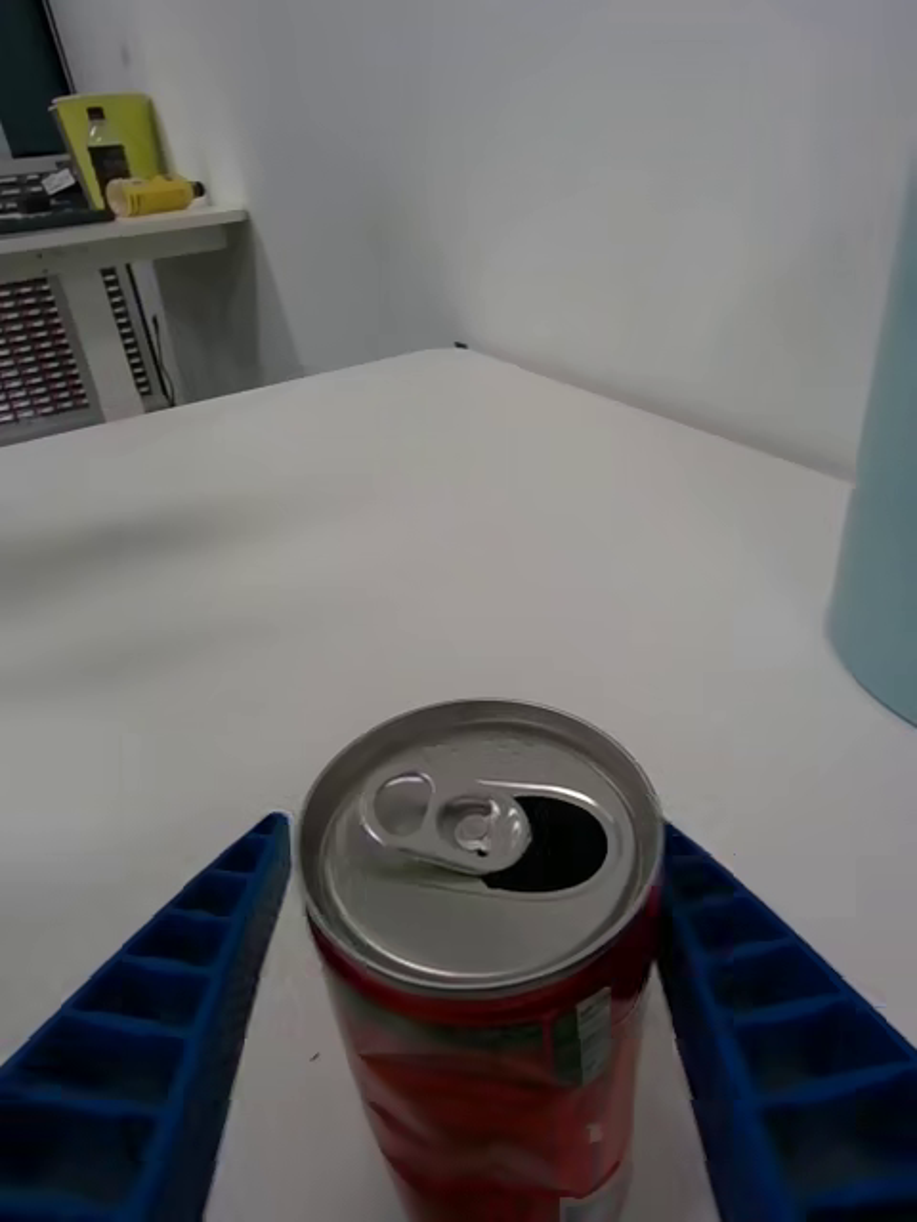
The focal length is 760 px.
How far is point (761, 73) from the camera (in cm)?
41.4
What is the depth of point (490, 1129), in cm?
10.7
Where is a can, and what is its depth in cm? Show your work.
Position in the image: (486, 927)
Edges: (323, 961), (650, 961)
Apparent span = 650 - 323 = 327 px
Real span ≈ 4.4 cm
Depth = focal length · real span / apparent span = 760 · 4.4 / 327 = 10.2 cm
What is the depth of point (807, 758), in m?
0.251
